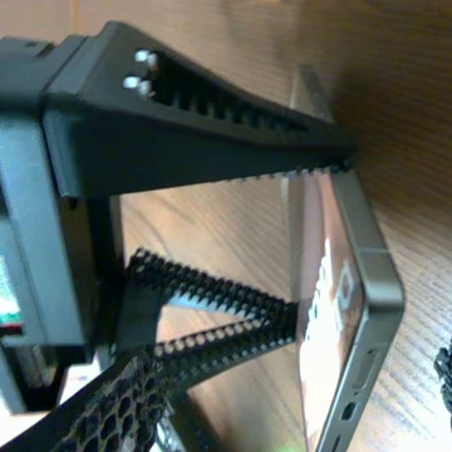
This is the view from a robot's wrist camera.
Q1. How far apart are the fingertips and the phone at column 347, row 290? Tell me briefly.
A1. The distance separating the phone at column 347, row 290 from the fingertips is 0.025m.

